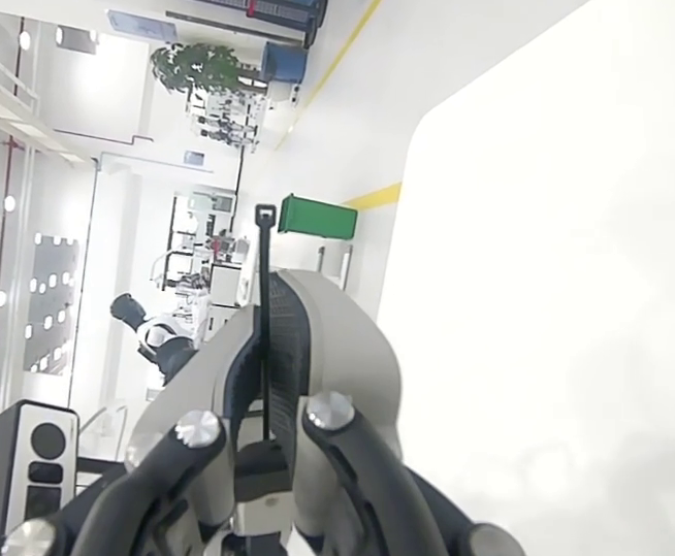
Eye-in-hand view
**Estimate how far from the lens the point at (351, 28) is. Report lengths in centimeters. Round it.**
About 369 cm.

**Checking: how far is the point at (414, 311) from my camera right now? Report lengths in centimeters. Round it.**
About 60 cm.

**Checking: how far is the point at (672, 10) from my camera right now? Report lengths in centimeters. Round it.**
About 34 cm.

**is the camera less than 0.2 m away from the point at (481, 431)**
No.

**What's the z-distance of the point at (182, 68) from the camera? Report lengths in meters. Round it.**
About 5.07 m.

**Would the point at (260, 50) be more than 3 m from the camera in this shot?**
Yes.

